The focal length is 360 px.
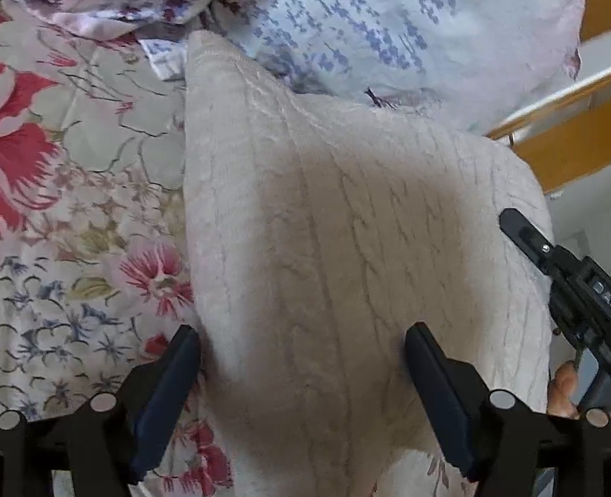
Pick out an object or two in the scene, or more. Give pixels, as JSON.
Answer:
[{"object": "cream cable-knit sweater", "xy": [335, 281]}]

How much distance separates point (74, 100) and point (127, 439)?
0.414ft

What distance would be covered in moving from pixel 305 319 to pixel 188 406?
0.177ft

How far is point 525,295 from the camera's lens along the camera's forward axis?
183 millimetres

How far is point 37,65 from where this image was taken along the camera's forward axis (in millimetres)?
100

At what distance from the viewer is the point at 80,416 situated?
0.064m

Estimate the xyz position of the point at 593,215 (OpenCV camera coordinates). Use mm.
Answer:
(2479, -270, 2312)

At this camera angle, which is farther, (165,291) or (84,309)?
(165,291)

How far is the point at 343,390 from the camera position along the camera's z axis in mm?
109

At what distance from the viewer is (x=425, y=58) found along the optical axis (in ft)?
0.859

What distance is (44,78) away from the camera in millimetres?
103

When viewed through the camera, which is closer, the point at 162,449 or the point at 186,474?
the point at 162,449

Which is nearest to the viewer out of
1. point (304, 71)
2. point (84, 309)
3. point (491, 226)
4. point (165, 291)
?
point (84, 309)

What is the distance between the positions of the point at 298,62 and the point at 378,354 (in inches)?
8.38

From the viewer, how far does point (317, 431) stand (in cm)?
10.2

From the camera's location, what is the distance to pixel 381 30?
0.232 m

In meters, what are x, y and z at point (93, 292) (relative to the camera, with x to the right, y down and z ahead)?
(-0.068, 0.014, 0.099)

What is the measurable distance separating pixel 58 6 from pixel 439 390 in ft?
0.704
